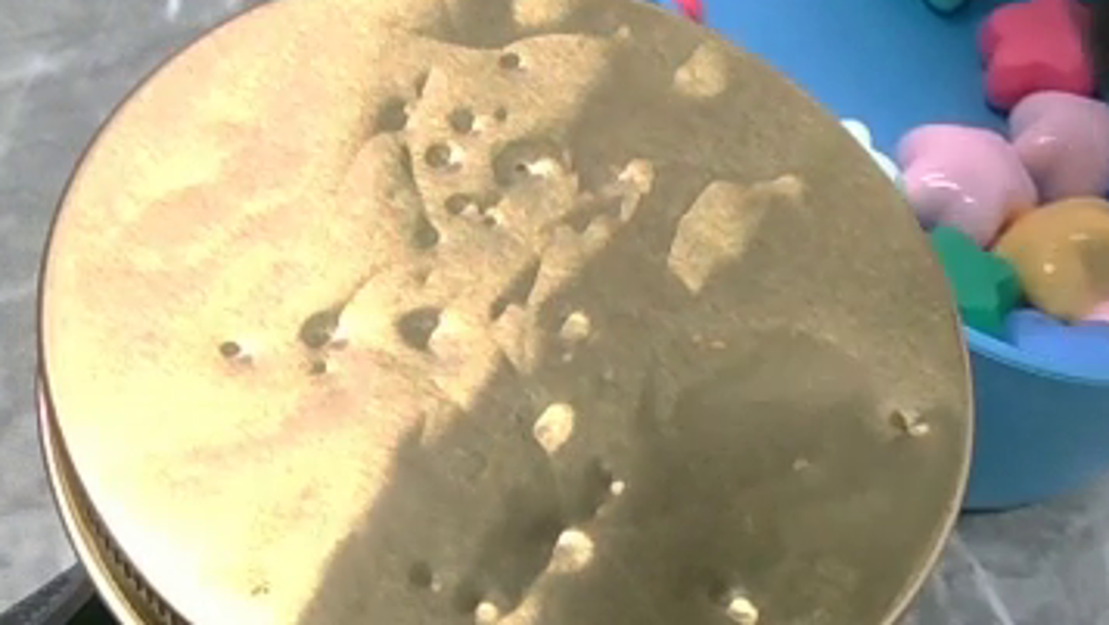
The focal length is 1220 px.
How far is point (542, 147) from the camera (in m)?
0.113
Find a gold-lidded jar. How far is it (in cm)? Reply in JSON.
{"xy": [495, 371], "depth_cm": 10.1}
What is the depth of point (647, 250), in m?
0.109
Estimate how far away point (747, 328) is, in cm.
10.7
